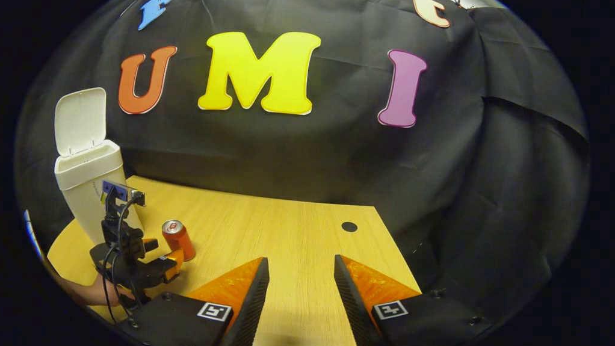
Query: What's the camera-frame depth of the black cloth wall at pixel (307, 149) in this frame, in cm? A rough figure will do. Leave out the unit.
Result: 57
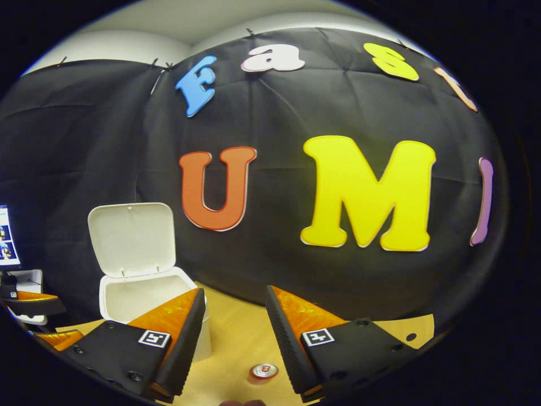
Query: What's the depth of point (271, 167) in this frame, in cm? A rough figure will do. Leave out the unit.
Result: 46
